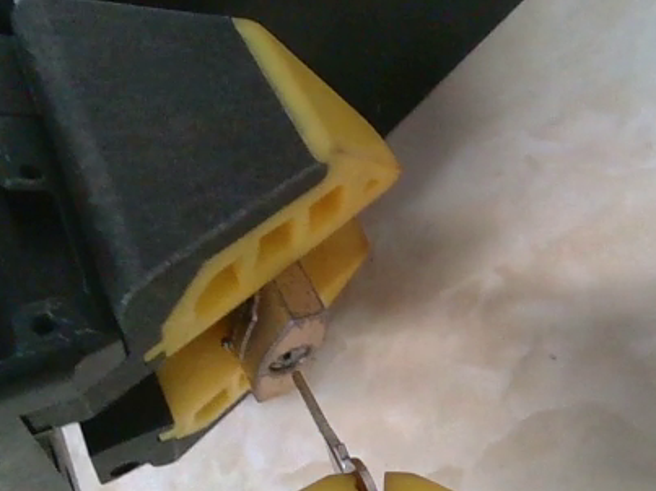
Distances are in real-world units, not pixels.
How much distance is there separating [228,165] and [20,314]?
35mm

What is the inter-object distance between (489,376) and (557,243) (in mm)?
31

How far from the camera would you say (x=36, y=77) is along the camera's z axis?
0.328 feet

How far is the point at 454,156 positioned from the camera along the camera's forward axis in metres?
0.160

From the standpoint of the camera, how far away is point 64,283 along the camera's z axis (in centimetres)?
9.0

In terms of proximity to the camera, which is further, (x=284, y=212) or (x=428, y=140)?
(x=428, y=140)

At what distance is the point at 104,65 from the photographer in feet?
0.328

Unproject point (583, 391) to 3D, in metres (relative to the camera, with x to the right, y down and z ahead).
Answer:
(0.047, 0.027, 0.115)

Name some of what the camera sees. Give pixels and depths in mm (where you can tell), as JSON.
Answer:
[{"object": "small brass padlock", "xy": [277, 345], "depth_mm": 112}, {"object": "thin silvery key", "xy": [331, 438]}]

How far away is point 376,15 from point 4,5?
0.092 meters

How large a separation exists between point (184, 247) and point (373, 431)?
8.3cm

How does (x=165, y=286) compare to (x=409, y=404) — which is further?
(x=409, y=404)

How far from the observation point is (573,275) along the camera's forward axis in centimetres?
12.5

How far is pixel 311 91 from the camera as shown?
0.112m

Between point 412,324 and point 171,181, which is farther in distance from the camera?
point 412,324

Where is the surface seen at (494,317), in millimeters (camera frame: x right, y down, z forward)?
(36, 16, 135)

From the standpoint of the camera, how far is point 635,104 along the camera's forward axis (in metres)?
0.127

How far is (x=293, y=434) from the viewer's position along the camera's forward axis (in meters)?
0.171
